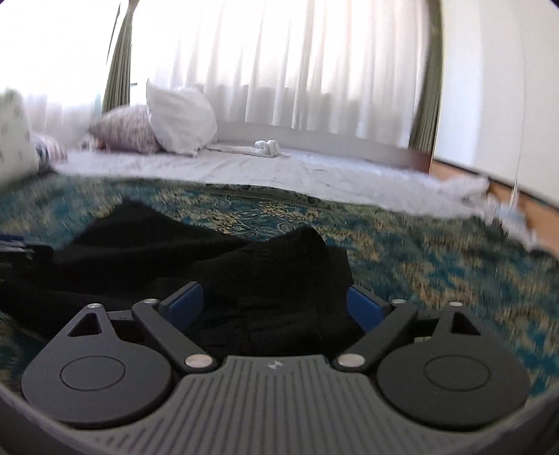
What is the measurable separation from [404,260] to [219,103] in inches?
61.96

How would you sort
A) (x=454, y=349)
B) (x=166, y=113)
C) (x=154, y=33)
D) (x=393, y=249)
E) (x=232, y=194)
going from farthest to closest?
(x=154, y=33) → (x=166, y=113) → (x=232, y=194) → (x=393, y=249) → (x=454, y=349)

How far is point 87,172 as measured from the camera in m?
0.651

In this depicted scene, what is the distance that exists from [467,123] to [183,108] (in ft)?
4.720

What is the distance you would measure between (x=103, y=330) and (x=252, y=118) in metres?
1.687

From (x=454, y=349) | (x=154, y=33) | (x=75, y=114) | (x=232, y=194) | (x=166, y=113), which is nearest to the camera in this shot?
(x=454, y=349)

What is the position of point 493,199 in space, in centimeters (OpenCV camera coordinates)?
(87.6, -11.0, 80.7)

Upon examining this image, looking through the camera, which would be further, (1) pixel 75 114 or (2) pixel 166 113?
(1) pixel 75 114

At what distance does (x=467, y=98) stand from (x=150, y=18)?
7.058 ft

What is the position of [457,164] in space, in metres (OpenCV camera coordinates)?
(0.975, -0.340, 1.167)

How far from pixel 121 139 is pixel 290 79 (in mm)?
1071

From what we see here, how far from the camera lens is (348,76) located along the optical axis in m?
1.459

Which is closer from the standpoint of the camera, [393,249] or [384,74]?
[393,249]

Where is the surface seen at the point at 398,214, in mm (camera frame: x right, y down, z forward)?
(287, -30, 590)

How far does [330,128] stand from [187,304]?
166.7 centimetres

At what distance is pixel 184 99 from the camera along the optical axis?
1069 mm

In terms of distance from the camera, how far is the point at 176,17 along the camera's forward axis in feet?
4.270

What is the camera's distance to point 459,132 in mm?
1131

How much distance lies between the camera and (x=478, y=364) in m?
0.045

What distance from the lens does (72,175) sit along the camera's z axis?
23.04 inches

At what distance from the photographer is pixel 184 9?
50.32 inches

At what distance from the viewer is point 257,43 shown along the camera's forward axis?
1.398 m

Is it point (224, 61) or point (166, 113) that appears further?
point (224, 61)
